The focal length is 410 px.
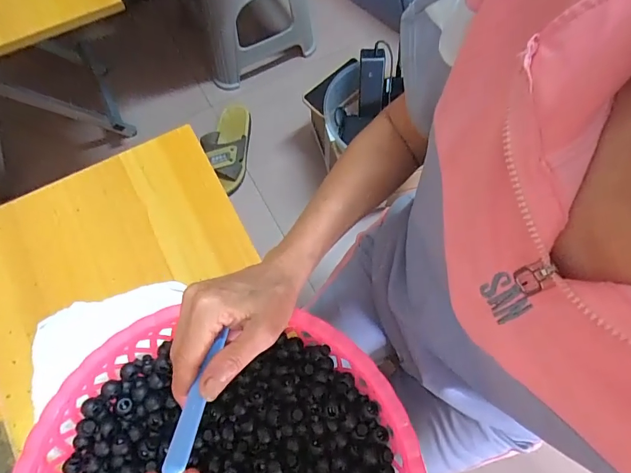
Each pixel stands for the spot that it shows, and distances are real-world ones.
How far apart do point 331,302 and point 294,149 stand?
25.12 inches

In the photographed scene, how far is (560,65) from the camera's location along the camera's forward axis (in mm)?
195

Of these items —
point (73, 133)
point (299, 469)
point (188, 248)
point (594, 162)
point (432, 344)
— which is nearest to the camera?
point (594, 162)

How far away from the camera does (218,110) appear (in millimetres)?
1138

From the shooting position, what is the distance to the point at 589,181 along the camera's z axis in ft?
0.653

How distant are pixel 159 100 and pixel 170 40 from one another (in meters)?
0.176

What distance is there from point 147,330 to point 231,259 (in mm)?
153

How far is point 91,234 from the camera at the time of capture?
18.50 inches

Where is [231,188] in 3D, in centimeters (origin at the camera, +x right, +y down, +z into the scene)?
(-21.0, -11.9, 102.1)

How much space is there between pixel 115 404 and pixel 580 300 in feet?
1.148

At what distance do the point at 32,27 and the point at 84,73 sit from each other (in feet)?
1.403

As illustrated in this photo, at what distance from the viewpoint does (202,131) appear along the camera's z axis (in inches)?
46.04

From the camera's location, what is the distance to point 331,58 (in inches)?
47.47

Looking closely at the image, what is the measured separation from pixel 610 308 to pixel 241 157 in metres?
0.918

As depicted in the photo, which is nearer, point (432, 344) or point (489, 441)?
point (432, 344)

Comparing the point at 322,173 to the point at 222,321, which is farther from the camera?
the point at 322,173

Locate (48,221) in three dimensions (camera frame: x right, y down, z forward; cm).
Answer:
(-31.0, -1.7, 47.6)

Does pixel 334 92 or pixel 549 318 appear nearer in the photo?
pixel 549 318

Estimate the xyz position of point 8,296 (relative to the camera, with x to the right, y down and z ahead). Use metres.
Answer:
(-0.340, 0.066, 0.453)

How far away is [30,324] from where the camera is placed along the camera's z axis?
1.456 ft

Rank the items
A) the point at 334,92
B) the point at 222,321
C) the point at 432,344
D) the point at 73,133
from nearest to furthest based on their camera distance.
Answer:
the point at 222,321 → the point at 432,344 → the point at 334,92 → the point at 73,133

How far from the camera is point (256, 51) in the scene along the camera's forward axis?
107.5 centimetres

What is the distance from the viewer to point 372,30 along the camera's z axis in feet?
3.994
